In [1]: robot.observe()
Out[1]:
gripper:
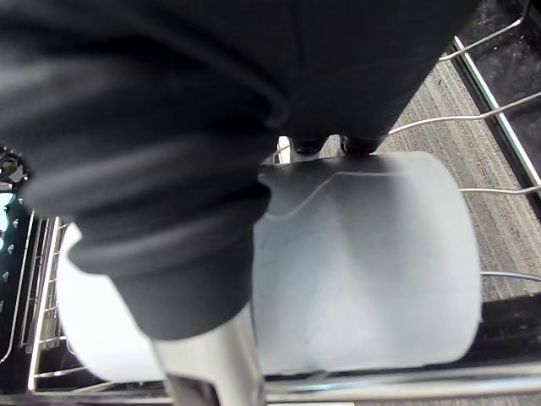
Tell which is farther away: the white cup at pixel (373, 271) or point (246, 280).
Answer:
The white cup at pixel (373, 271).
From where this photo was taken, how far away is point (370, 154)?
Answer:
0.120 m.
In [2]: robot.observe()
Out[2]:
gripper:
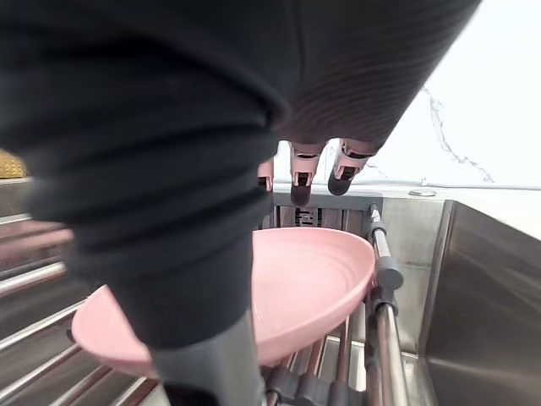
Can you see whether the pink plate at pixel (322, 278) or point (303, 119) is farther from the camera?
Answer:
The pink plate at pixel (322, 278).
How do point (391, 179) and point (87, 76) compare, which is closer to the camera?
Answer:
Point (87, 76).
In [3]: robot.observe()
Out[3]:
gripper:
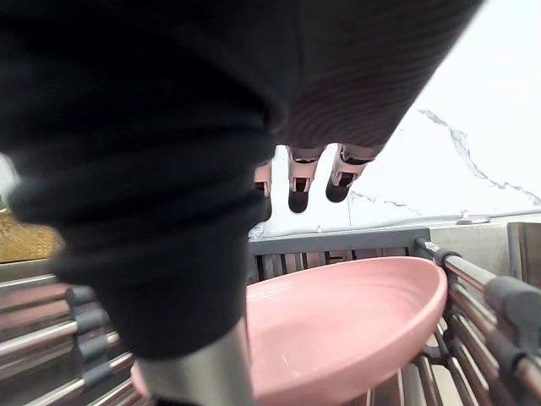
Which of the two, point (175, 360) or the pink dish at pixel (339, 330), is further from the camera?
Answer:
The pink dish at pixel (339, 330).
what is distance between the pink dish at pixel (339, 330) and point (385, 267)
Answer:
0.067 m.
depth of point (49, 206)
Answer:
0.047 m.
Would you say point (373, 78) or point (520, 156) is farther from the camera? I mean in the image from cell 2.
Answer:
Point (520, 156).
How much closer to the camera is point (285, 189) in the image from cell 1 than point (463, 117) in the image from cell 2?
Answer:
0.282 m.
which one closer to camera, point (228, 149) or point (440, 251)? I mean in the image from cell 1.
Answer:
Point (228, 149).
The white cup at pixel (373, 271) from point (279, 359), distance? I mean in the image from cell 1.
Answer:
0.045 m.
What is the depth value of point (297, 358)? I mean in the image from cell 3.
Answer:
0.182 m.
